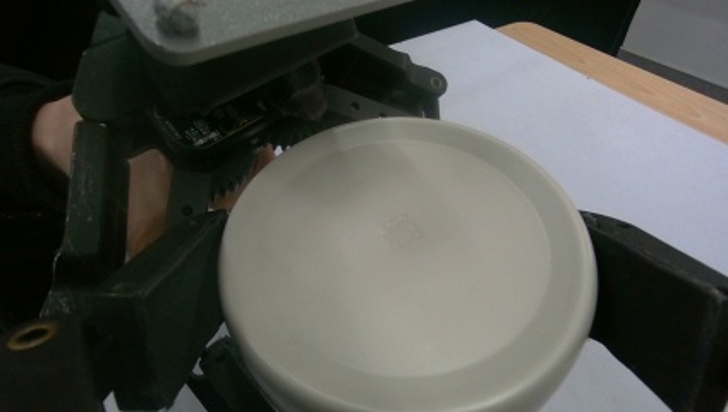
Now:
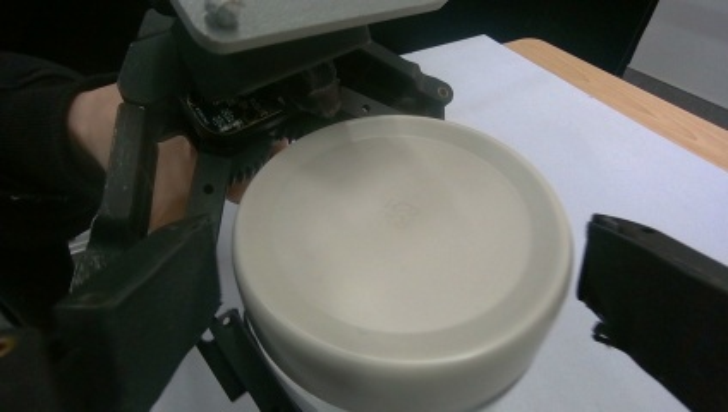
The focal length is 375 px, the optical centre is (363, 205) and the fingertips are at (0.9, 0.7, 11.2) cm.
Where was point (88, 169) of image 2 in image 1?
[59, 183]
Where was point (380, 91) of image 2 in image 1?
[368, 86]
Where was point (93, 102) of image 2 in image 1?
[58, 113]
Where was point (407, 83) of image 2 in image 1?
[398, 75]
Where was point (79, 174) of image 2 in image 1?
[50, 189]
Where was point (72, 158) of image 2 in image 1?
[42, 173]
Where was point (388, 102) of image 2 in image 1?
[378, 97]
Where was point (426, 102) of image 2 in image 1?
[419, 94]
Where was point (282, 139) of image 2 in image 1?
[266, 146]
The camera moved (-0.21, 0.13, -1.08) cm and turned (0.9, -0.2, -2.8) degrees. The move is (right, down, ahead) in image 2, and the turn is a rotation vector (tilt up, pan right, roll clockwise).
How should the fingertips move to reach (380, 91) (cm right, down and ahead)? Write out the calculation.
Same point in image 1: (368, 86)
Lens distortion: small
Without the rotation = (368, 86) rotated by (-0.9, 0.2, 2.8) degrees = (375, 93)
Parallax in x = 375 − 380 = -5 px, too small to triangulate
Depth by eye ≈ 14.7 cm
Right of the camera = (x − centre x) × depth / focal length = (380 − 363) × 14.7 / 375 = 0.7 cm
Down from the camera = (y − centre y) × depth / focal length = (91 − 205) × 14.7 / 375 = -4.5 cm
From the fingertips = (right, down, depth) − fingertips = (0.7, -4.5, 14.7) − (0.9, 0.7, 11.2) = (-0.2, -5.2, 3.5) cm
If I closed now, would that point be between the fingertips? no
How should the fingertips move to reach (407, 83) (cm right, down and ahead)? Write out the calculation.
Same point in image 1: (398, 75)
Lens distortion: small
Without the rotation = (398, 75) rotated by (-0.9, 0.2, 2.8) degrees = (405, 83)
Parallax in x = 405 − 407 = -2 px, too small to triangulate
Depth by eye ≈ 14.3 cm
Right of the camera = (x − centre x) × depth / focal length = (407 − 363) × 14.3 / 375 = 1.7 cm
Down from the camera = (y − centre y) × depth / focal length = (83 − 205) × 14.3 / 375 = -4.7 cm
From the fingertips = (right, down, depth) − fingertips = (1.7, -4.7, 14.3) − (0.9, 0.7, 11.2) = (0.8, -5.4, 3.1) cm
If I closed now, would that point be between the fingertips? no
